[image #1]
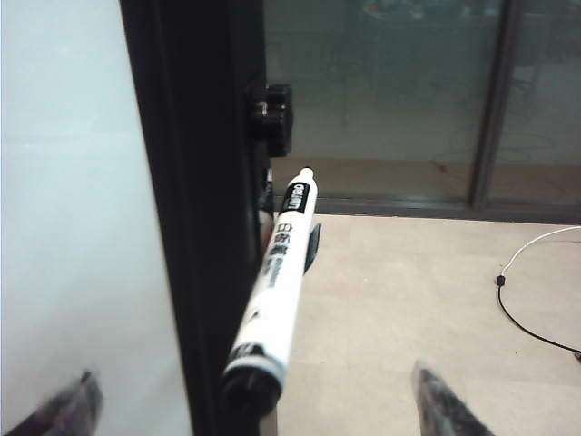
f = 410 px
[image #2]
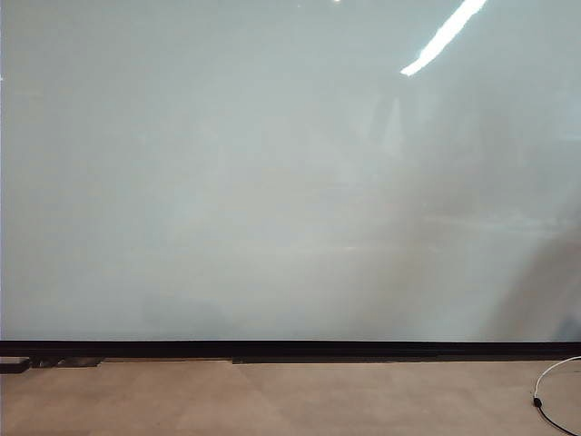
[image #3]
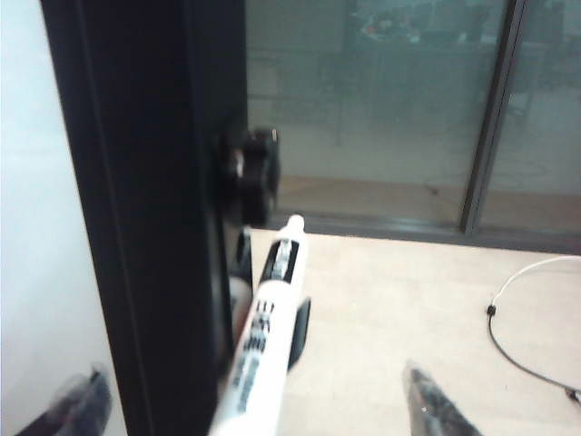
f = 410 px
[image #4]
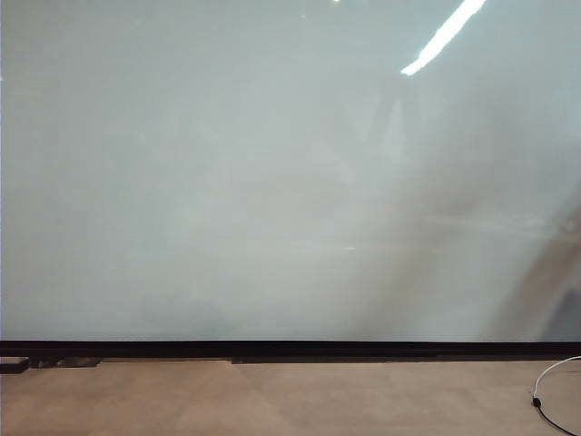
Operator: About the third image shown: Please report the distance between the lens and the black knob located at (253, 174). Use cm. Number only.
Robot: 8.8
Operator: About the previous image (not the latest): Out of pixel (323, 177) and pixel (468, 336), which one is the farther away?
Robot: pixel (323, 177)
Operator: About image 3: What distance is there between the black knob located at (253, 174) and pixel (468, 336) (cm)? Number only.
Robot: 151.0
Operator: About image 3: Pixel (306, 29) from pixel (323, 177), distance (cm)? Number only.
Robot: 59.0
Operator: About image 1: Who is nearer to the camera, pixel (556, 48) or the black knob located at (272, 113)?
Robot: black knob located at (272, 113)
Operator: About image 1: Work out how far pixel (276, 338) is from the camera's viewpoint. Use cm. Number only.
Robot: 10.6
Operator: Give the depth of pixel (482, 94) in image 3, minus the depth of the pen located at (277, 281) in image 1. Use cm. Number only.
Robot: 152.6
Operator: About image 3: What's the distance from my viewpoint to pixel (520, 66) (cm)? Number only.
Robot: 163.2
